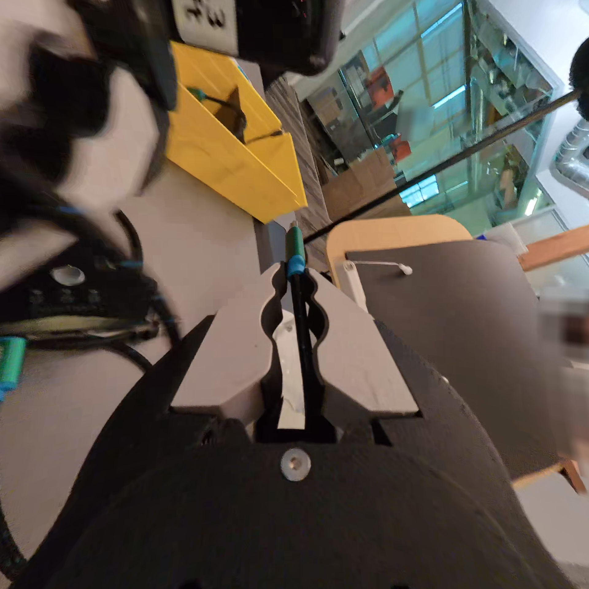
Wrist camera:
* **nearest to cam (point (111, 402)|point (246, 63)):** Point (111, 402).
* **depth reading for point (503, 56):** 3.32 m.
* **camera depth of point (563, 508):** 2.86 m.
